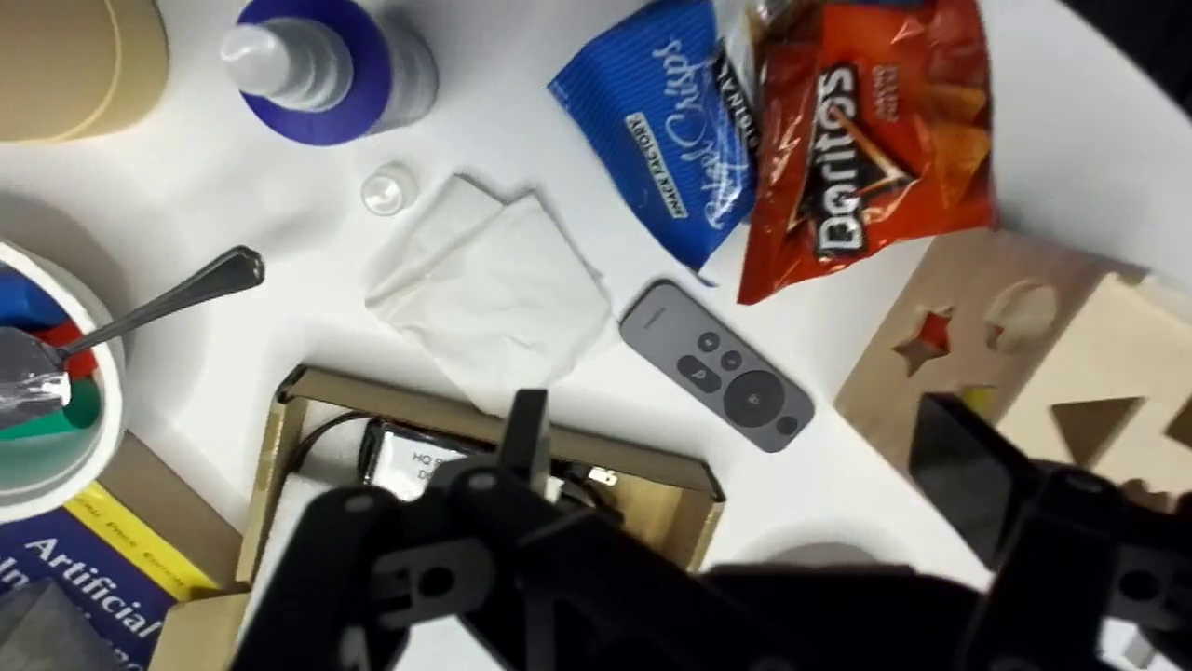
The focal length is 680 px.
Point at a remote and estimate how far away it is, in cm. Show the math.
Location: (717, 363)
Edges: (692, 396), (740, 339)
Apparent span = √((740 - 692)² + (396 - 339)²) = 75 px
Real span ≈ 4.7 cm
Depth = focal length × real span / apparent span = 680 × 4.7 / 75 = 42.6 cm
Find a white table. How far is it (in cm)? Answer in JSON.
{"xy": [279, 336], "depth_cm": 39.9}
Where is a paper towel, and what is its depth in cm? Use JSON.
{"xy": [503, 288], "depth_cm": 39.8}
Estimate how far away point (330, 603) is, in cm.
8.7
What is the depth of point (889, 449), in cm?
37.1
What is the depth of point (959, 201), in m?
0.321
